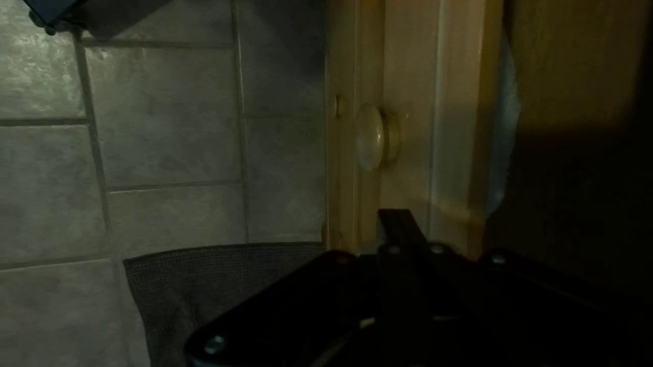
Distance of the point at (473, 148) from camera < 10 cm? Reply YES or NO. NO
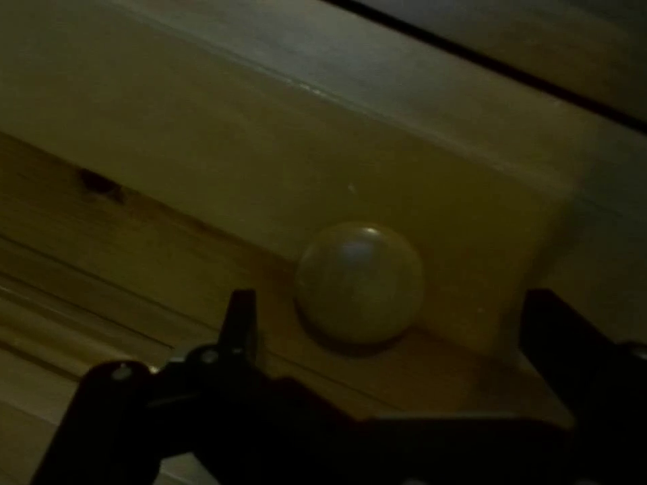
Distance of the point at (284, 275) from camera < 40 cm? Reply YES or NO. YES
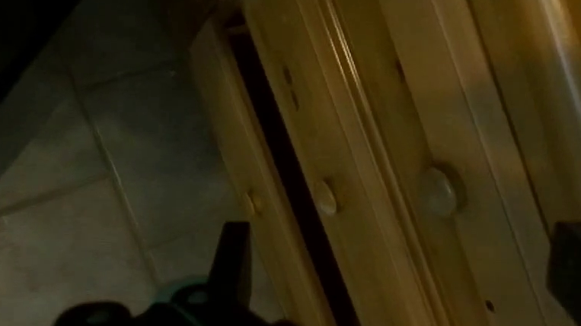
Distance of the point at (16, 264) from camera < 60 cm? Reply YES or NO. NO
